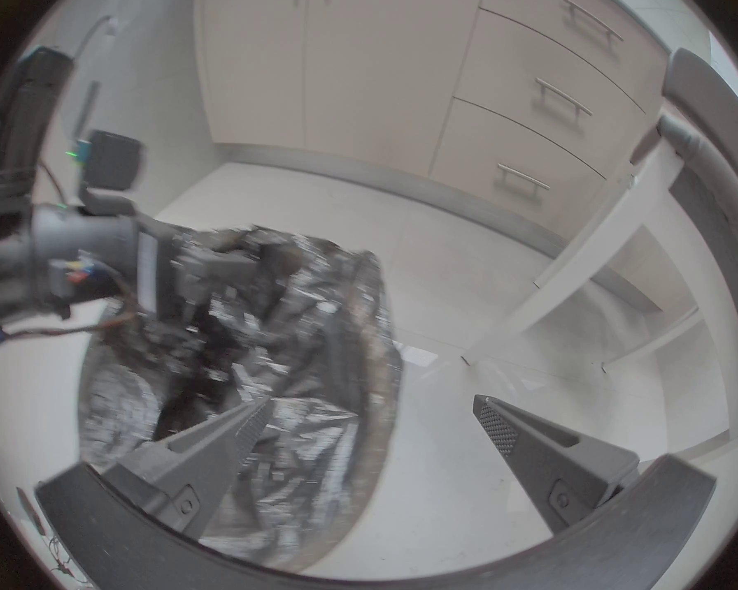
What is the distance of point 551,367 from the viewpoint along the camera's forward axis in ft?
1.265

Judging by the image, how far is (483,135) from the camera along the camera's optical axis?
0.393 metres

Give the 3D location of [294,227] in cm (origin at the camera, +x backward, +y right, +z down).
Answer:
(-52.1, -19.2, -17.4)

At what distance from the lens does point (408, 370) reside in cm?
36.3

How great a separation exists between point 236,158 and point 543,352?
1.210 metres

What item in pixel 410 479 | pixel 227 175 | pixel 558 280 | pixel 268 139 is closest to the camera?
pixel 558 280

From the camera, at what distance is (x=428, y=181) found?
59.1 cm

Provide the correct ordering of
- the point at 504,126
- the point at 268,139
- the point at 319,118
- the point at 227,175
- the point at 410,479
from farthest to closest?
1. the point at 227,175
2. the point at 268,139
3. the point at 319,118
4. the point at 504,126
5. the point at 410,479

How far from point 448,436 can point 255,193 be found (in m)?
0.792

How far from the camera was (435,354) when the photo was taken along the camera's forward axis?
380mm

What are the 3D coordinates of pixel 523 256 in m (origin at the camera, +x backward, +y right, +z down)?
(-0.589, 0.498, -0.125)

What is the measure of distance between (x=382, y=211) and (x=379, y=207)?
0.019 m

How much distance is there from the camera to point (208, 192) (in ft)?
1.888

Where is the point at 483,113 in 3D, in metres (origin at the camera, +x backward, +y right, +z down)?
(-0.352, 0.258, -0.412)

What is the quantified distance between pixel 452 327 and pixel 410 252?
0.212 metres

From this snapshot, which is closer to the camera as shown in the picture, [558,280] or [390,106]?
[558,280]

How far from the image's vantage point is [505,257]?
0.569 m

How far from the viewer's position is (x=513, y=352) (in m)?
0.398

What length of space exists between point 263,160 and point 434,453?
3.286ft

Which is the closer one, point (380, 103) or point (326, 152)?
point (380, 103)

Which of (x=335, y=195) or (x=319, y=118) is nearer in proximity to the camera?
(x=319, y=118)

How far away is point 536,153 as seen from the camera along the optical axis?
1.215ft

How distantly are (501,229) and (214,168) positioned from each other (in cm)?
108.4
